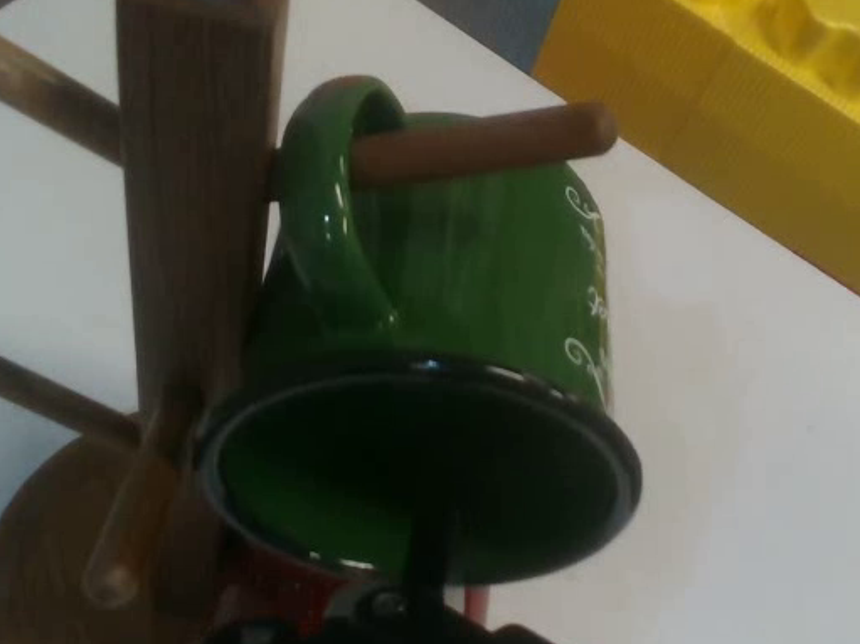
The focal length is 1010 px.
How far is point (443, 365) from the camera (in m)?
0.178
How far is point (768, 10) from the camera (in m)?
0.909
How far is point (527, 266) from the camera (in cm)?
20.0
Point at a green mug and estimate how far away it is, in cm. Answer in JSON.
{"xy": [426, 362], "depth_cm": 17.8}
